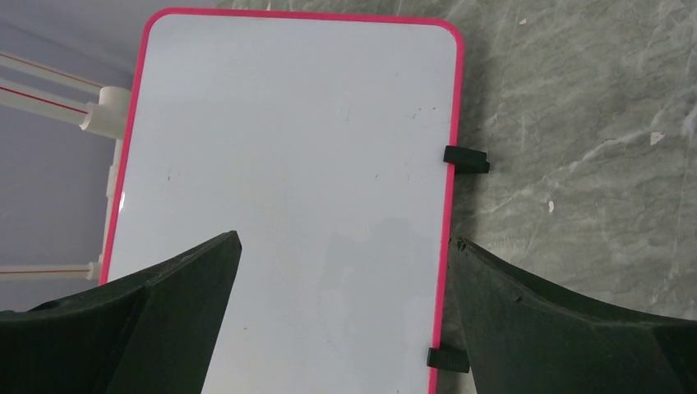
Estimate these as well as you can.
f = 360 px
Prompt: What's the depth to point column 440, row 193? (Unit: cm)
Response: 27.6 cm

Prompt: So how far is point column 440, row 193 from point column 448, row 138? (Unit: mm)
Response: 44 mm

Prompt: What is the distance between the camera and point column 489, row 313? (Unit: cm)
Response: 9.8 cm

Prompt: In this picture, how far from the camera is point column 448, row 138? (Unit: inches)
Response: 11.0 in

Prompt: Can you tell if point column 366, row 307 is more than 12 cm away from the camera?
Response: Yep

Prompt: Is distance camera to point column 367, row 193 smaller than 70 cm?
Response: Yep

